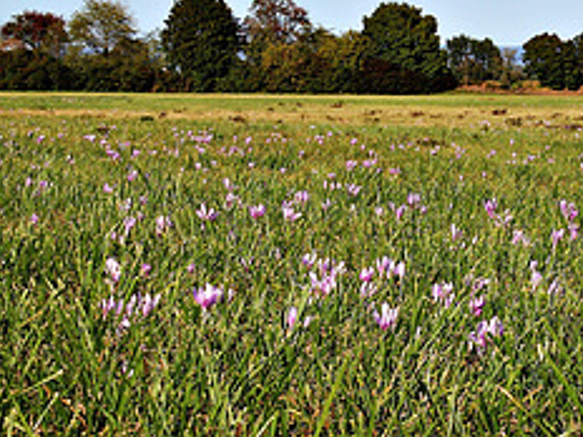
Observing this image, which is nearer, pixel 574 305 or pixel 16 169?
pixel 574 305

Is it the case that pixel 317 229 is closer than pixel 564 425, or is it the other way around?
pixel 564 425

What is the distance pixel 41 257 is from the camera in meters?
4.23

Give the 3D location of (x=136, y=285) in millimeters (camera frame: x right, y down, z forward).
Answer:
(-583, 259, 3620)

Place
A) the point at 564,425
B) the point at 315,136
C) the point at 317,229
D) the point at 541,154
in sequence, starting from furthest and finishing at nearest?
the point at 315,136, the point at 541,154, the point at 317,229, the point at 564,425

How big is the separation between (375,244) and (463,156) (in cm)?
619

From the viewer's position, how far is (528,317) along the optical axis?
9.40 ft

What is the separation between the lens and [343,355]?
8.75 ft

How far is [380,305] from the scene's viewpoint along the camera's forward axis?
10.5ft

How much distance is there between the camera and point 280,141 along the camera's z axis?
12137 millimetres

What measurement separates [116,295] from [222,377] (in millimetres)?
1062

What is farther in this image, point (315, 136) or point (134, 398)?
point (315, 136)

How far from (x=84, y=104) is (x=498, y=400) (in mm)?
39103

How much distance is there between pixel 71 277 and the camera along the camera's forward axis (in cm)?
391

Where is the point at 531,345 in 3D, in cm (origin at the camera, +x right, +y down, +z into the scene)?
(76, 41, 264)

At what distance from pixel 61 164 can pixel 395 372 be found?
6.90 meters

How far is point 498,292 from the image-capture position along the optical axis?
3.27 meters

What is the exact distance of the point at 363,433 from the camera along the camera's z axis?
1.98 meters

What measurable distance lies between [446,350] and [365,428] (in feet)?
2.00

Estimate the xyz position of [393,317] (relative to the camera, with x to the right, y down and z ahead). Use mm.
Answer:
(334, 321, 2781)

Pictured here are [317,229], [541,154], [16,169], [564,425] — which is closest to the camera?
[564,425]

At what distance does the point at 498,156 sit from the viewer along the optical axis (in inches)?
404

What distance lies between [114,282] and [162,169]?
16.3ft
